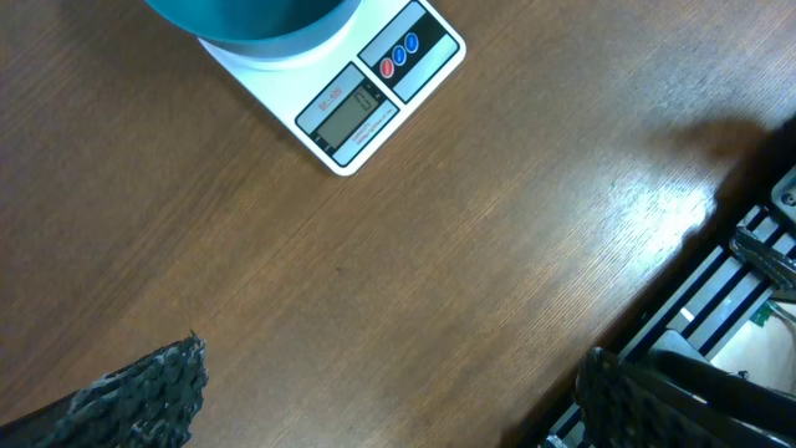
### camera to the white scale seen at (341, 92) distance pls
Use inches.
The camera sees the white scale at a depth of 12.8 inches.

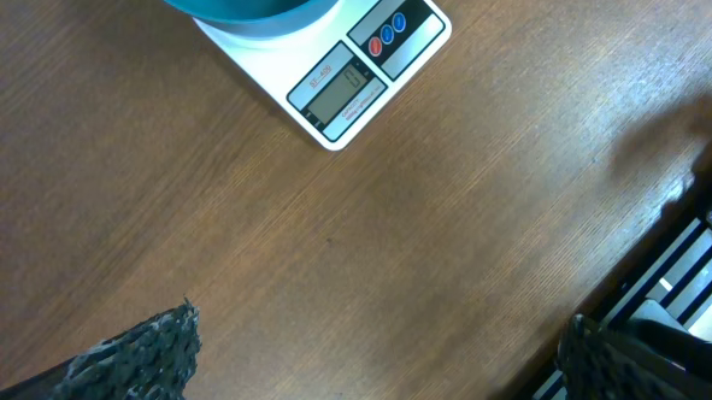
### camera to the white scale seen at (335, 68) distance pls
Use inches.
The camera sees the white scale at a depth of 12.8 inches.

